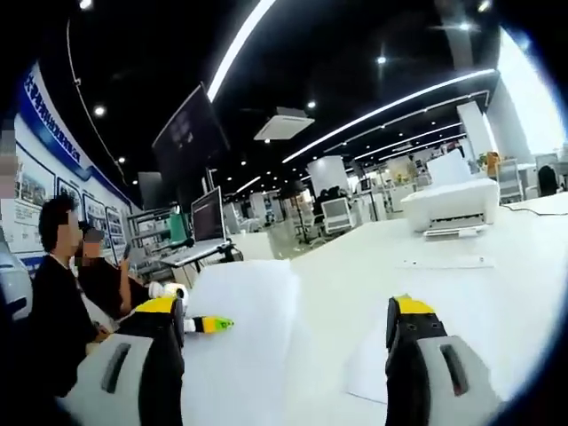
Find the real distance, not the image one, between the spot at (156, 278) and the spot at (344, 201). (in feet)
14.4
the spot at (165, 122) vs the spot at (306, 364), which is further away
spot at (165, 122)
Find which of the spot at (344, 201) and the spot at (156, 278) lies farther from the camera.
spot at (156, 278)
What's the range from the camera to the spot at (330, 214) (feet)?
10.3
